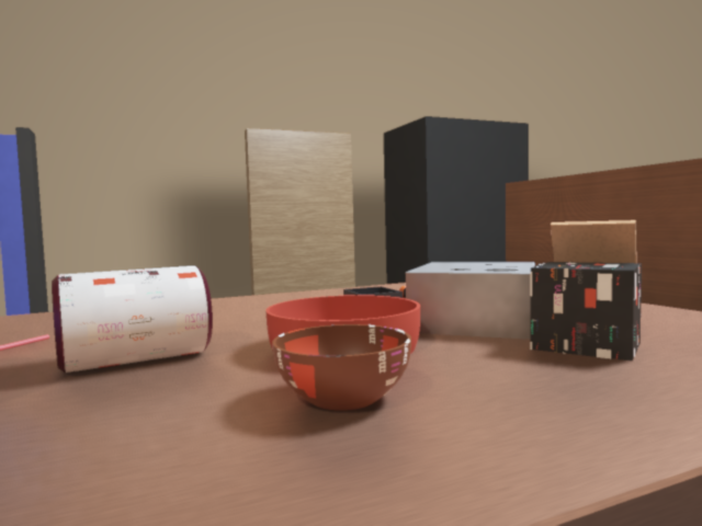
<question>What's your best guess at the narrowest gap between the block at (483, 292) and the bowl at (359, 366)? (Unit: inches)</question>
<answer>6</answer>
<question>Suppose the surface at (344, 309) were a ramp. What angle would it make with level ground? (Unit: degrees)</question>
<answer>86</answer>
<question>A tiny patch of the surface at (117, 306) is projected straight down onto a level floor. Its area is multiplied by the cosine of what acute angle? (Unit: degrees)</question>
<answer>68</answer>
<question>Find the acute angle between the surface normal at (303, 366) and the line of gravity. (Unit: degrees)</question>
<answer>84</answer>
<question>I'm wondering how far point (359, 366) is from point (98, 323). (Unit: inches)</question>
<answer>8</answer>
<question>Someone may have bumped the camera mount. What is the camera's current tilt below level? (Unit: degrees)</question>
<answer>4</answer>
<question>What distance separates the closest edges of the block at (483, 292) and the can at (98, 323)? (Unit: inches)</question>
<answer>7</answer>
